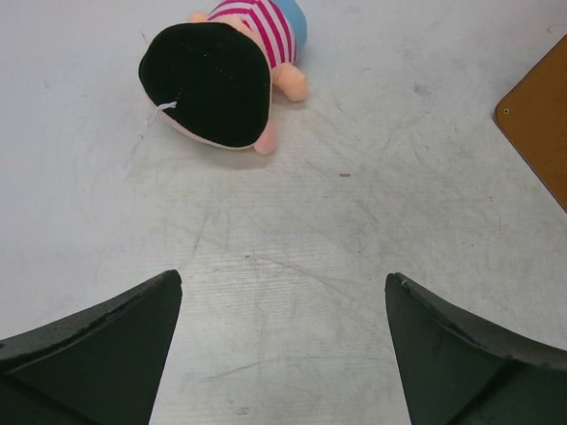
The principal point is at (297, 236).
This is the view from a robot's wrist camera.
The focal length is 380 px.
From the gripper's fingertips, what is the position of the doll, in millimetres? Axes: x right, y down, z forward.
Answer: (-61, -143, 137)
